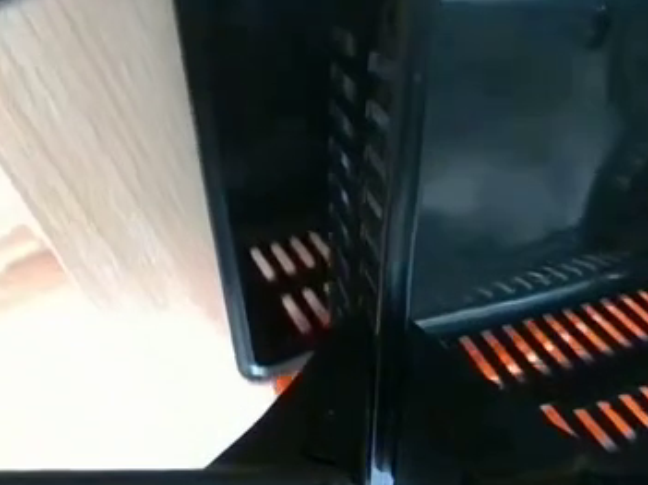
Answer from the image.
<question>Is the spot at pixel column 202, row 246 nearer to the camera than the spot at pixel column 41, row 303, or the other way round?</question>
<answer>spot at pixel column 202, row 246</answer>
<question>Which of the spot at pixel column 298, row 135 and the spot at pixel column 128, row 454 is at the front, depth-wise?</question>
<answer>spot at pixel column 298, row 135</answer>
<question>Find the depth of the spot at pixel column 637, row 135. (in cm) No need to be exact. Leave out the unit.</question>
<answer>20</answer>
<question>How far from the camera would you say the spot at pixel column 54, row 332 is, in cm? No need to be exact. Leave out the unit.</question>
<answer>34</answer>
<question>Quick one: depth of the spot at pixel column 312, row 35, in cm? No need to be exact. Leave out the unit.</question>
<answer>17</answer>
